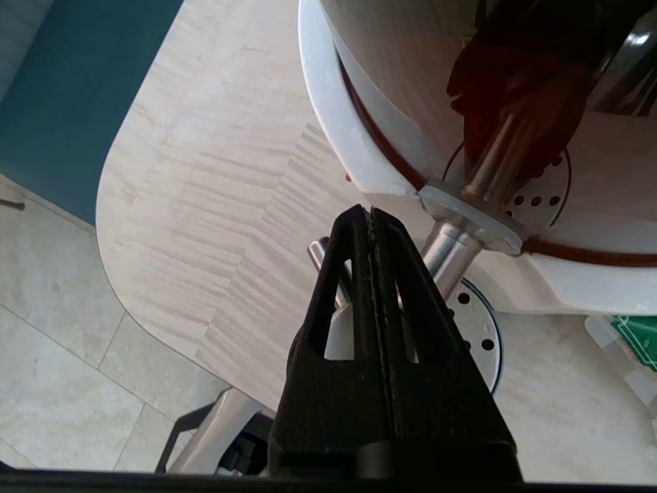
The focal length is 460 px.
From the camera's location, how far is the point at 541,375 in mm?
336

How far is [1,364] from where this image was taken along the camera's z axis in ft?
4.695

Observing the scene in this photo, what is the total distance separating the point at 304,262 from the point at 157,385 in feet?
3.450

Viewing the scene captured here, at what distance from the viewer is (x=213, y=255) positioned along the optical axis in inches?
16.37

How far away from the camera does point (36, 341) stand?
1404 mm

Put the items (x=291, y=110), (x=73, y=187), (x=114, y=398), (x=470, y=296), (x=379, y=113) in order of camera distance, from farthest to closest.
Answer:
(x=114, y=398) > (x=73, y=187) > (x=291, y=110) > (x=470, y=296) > (x=379, y=113)

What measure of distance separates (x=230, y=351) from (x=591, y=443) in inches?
11.29

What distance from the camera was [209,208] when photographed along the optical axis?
1.388 feet

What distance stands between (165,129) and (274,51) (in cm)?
13.1

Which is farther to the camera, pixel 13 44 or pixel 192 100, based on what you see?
pixel 13 44

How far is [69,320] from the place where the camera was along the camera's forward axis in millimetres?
1380

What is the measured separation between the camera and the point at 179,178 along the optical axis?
43.6 cm

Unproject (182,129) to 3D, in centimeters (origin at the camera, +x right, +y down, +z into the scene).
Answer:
(-14.4, -11.5, 44.3)

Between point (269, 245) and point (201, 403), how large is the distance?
0.946 m

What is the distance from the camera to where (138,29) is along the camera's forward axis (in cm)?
83.8

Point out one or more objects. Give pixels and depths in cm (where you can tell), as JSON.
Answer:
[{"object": "silver lever", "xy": [321, 255]}, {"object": "tap", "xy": [452, 247], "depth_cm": 12.9}]

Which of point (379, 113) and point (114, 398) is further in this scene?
point (114, 398)

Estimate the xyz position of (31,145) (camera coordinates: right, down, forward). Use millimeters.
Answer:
(-575, -196, 864)
